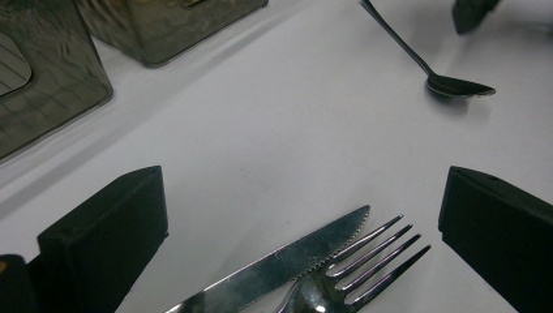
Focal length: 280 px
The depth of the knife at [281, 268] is 12.4 centimetres.
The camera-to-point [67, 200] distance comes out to 13.7 centimetres.
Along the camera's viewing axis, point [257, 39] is 24.0 centimetres out.
